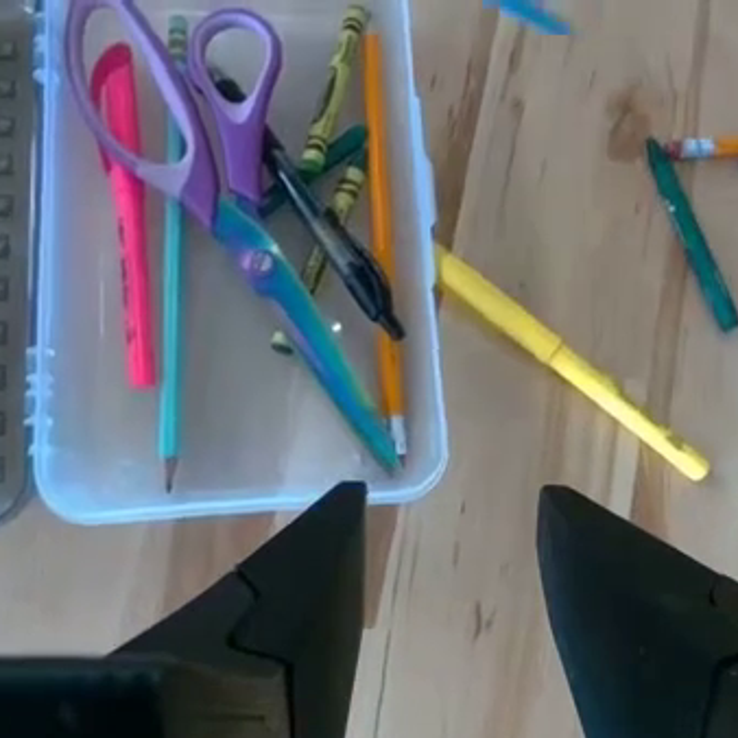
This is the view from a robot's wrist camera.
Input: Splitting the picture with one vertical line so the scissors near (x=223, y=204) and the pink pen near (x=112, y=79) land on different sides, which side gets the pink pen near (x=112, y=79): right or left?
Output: left
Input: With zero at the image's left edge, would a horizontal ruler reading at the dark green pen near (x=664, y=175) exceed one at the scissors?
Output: yes
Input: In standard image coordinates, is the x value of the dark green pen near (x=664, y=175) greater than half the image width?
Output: yes
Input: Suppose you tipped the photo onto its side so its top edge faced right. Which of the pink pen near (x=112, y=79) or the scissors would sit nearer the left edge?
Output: the scissors
